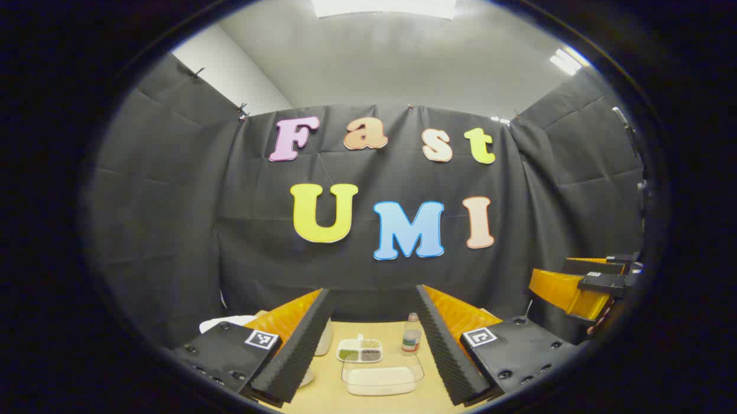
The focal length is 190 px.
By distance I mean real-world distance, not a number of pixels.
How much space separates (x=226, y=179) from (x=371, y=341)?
1323mm

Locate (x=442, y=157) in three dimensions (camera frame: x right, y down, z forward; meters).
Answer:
(0.424, -0.325, 0.993)

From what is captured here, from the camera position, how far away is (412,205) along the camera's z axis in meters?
0.967

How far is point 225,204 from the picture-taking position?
0.936m

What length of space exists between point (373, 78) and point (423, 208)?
2067 mm

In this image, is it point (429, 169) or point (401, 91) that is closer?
point (429, 169)

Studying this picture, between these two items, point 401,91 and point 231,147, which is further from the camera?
point 401,91

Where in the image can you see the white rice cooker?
(210, 323)

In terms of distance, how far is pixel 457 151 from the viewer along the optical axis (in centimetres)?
99.6

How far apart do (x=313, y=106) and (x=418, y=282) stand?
140.3cm

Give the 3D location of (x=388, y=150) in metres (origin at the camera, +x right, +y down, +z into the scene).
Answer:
(0.109, -0.363, 1.016)

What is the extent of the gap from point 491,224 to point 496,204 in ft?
0.488

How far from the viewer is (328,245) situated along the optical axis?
93.7 cm

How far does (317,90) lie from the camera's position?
209.2cm

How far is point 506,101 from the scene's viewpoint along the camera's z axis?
5.488ft

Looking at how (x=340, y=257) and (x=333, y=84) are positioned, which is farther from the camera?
(x=333, y=84)

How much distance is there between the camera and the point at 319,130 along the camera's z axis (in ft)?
3.434

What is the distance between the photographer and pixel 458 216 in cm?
94.7
